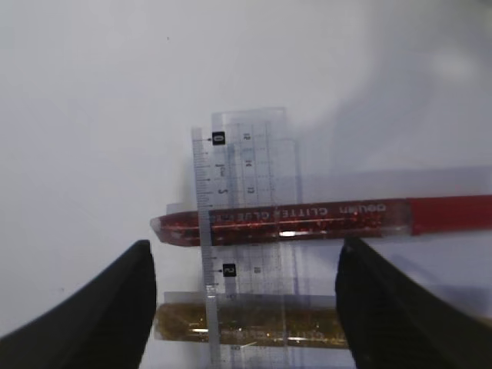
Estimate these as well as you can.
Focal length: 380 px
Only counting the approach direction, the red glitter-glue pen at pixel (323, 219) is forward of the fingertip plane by 2 cm.
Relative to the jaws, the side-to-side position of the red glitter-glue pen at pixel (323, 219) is 3 cm to the right.
